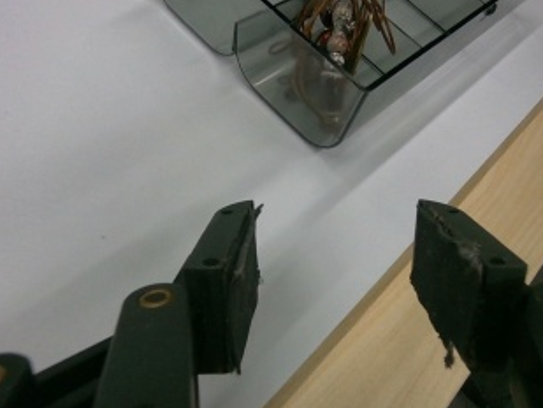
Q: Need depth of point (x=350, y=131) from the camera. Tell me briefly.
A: 14.6 centimeters.
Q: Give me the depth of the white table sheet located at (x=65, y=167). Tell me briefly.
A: Roughly 14.4 centimeters from the viewpoint.
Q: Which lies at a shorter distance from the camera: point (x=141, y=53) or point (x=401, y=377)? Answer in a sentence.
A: Point (x=401, y=377) is closest.
